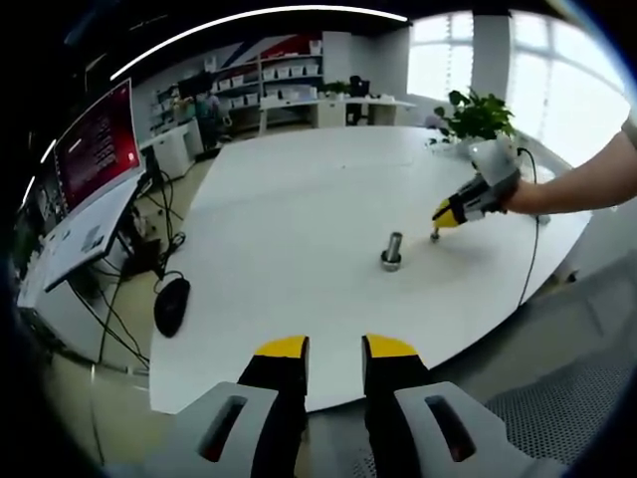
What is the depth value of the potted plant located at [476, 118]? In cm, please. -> 64.9
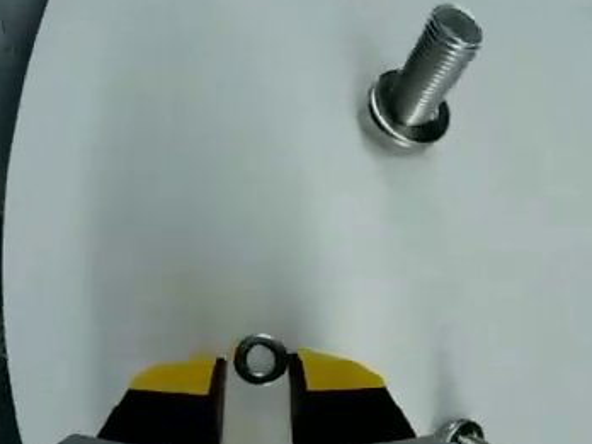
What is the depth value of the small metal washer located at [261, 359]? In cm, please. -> 12.5
